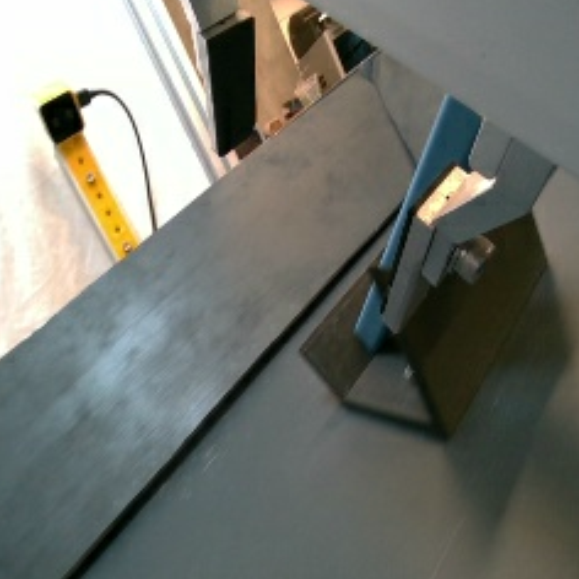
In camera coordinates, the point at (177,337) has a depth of 40 cm.
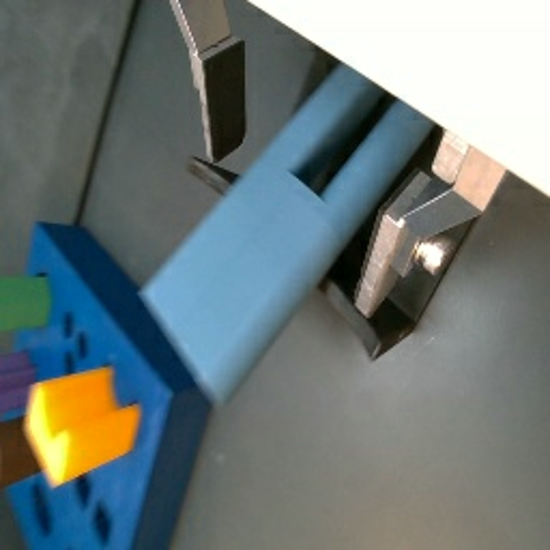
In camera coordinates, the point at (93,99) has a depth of 34 cm.
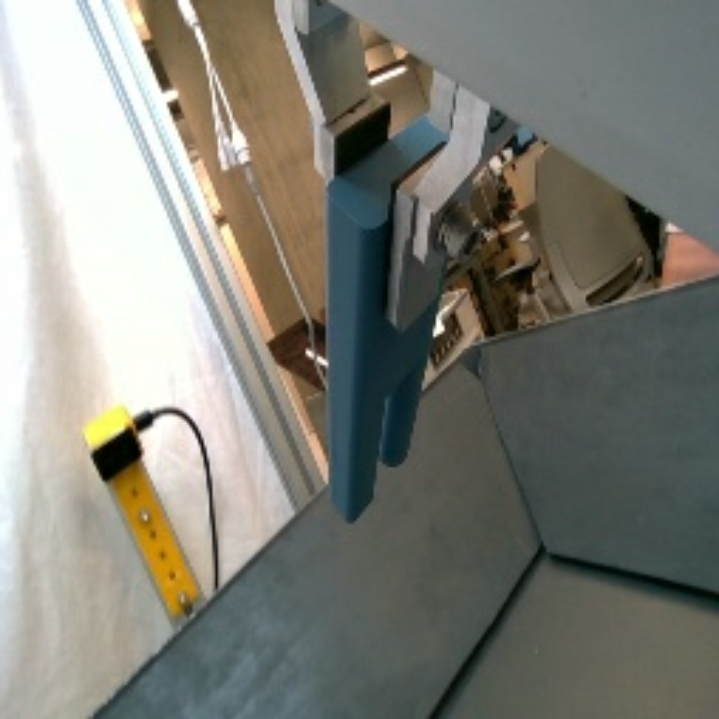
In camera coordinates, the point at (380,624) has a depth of 44 cm.
